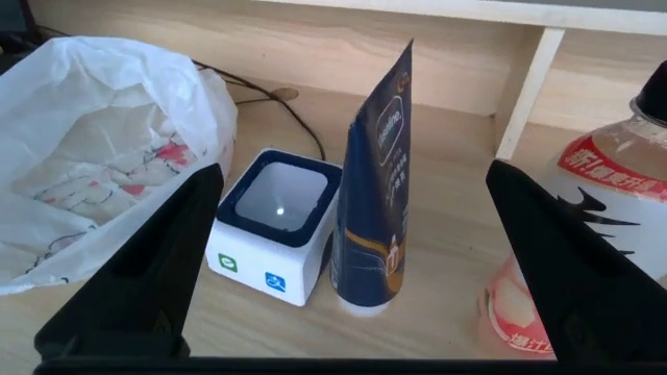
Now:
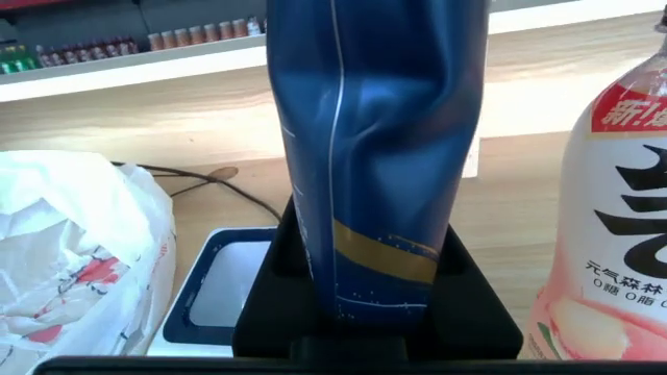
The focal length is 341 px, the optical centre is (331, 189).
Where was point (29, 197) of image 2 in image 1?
[131, 80]
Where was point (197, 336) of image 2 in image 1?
[239, 223]
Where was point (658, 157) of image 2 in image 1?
[582, 198]
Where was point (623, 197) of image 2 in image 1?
hidden
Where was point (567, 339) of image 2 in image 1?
[498, 306]
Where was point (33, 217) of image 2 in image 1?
[130, 95]
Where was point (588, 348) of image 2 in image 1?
[509, 316]
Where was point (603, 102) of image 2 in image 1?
[574, 145]
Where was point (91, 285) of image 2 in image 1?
[166, 162]
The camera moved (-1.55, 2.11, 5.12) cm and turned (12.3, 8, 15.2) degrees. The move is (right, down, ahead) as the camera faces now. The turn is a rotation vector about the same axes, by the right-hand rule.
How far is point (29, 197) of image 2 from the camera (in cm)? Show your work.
Match in image 1: (131, 80)
Lens distortion: small
Without the rotation = (131, 80) rotated by (-12.3, -8, -15.2) degrees = (54, 215)
Parallax in x = 54 - 29 = 25 px
Pixels from centre = 54 - 331 = -277 px
Depth = (focal length * move right - pixels from centre * move ahead) / parallax = (341 * (-1.55) - (-277) * 5.12) / 25 = (-528.55 - (-1418.24)) / 25 = 889.69 / 25 = 35.6 cm
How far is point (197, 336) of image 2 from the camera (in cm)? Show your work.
Match in image 1: (239, 223)
Lens distortion: small
Without the rotation = (239, 223) rotated by (-12.3, -8, -15.2) degrees = (203, 335)
Parallax in x = 203 - 197 = 6 px, too small to triangulate
Estimated depth: about 19.9 cm
